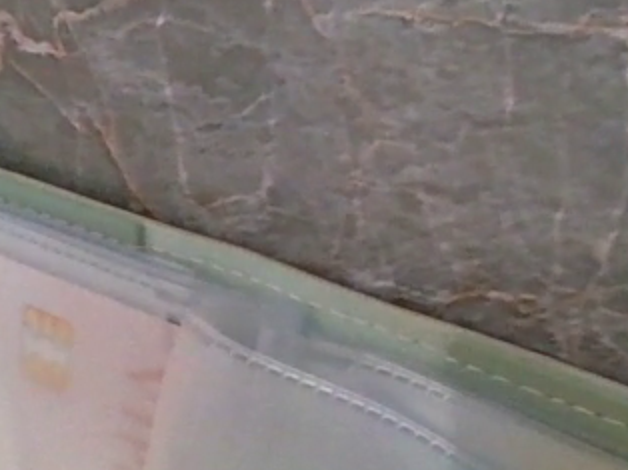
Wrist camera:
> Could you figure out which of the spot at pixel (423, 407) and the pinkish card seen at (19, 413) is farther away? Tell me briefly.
the pinkish card seen at (19, 413)
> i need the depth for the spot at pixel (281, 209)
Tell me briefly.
Somewhere near 0.099 meters.
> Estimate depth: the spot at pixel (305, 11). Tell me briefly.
0.093 meters or so.
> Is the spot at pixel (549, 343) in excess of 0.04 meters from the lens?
Yep.
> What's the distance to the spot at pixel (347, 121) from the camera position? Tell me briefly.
About 0.093 meters.
